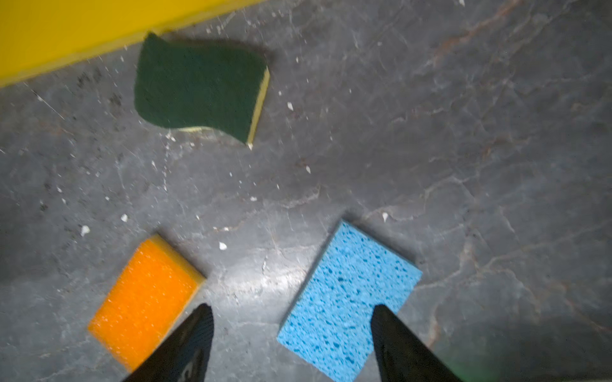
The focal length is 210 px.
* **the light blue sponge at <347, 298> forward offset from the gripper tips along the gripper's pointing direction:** 6.5 centimeters
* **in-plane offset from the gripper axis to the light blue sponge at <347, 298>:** right: 5.0 centimeters / down: 7.5 centimeters
